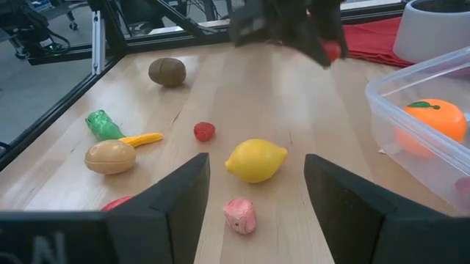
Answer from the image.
If objects were handed over in order from the top of the image to the bottom, which of the kiwi or the lemon would be handed over last?
Answer: The lemon.
Shove the lemon toward the kiwi: does it go right or left in this picture?
Answer: Left.
If the lemon drifted to the left in the image, would it gain clearance from the kiwi?
Answer: No.
A curtain is lowered over the photo from its top edge. Which of the kiwi or the lemon gets covered first?
Answer: The kiwi.
